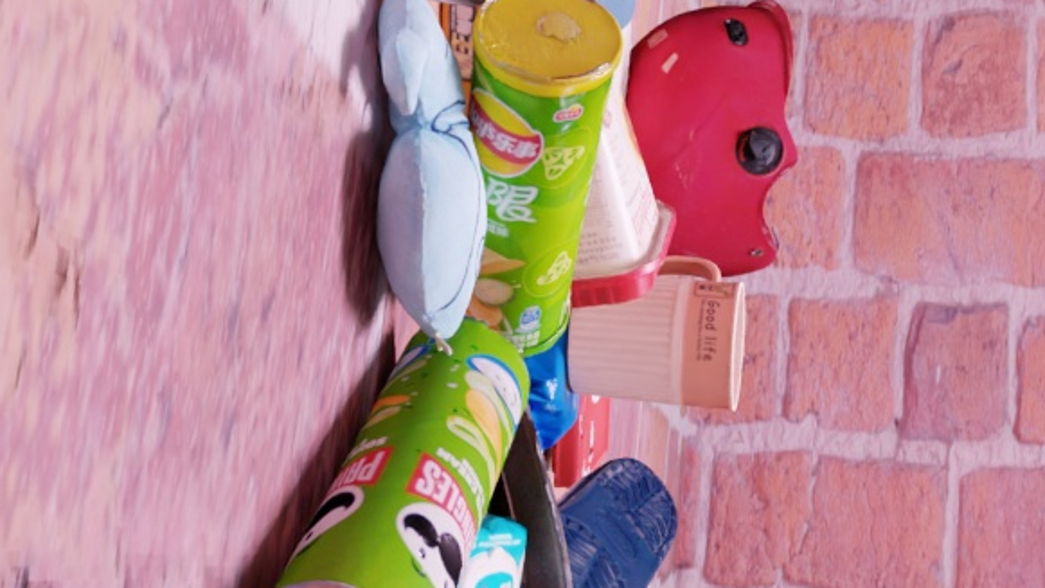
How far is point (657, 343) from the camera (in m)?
1.041
